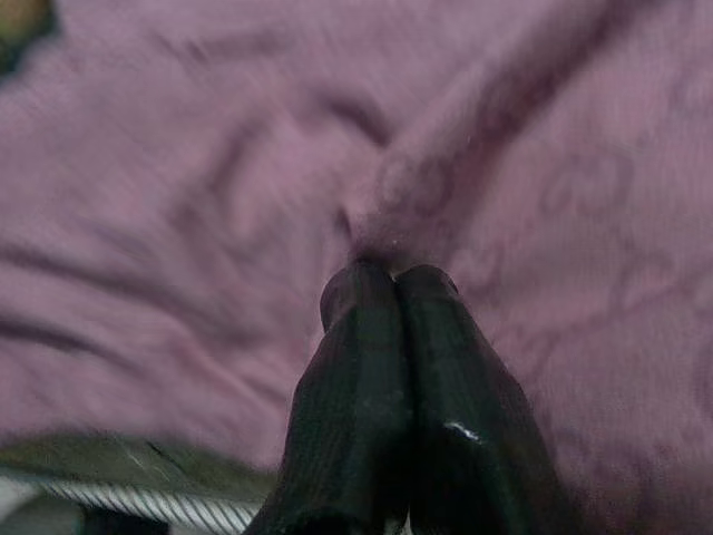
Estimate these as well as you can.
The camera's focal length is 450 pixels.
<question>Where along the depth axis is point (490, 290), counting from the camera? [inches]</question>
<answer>Approximately 4.0 in</answer>
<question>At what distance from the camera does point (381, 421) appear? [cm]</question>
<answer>Approximately 5.7 cm</answer>
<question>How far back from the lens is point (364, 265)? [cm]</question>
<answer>Approximately 8.7 cm</answer>
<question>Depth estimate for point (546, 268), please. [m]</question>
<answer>Approximately 0.097 m</answer>
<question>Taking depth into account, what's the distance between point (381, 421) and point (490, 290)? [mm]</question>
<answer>Approximately 53 mm</answer>
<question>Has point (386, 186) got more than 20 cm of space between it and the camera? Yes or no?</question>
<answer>No</answer>
